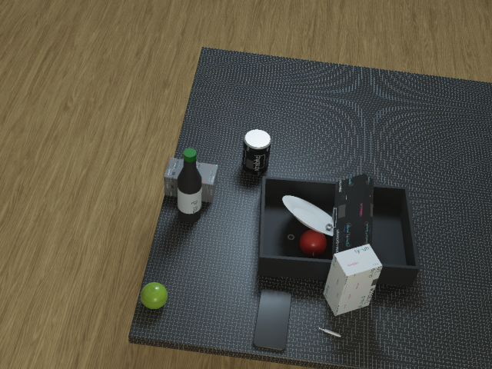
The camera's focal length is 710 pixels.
[INFO] the plate seen at (309, 214) z distance from camera (metres): 1.82
[INFO] the box seen at (353, 213) → the plate seen at (309, 214) length (metres): 0.15
[INFO] 3D distance between the phone seen at (272, 320) and the point at (258, 309) (metres): 0.04
[INFO] depth to the point at (293, 221) (metres): 1.85
[INFO] the phone seen at (272, 320) range from camera (metres): 1.64
[INFO] closer: the box seen at (353, 213) or the point at (27, 347): box seen at (353, 213)
